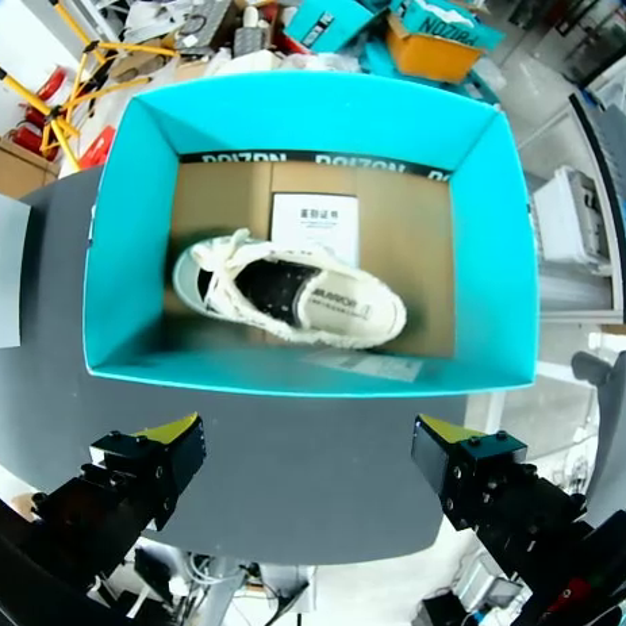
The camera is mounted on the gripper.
**Question:** Which side of the teal shoebox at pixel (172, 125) is the inner side, facing the white paper slip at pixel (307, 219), in the image, right or left?
A. left B. right
**Answer:** B

**Question:** Which way, rightward or leftward in the camera's view, must the white paper slip be slid to knock into the teal shoebox?
A. leftward B. rightward
**Answer:** A

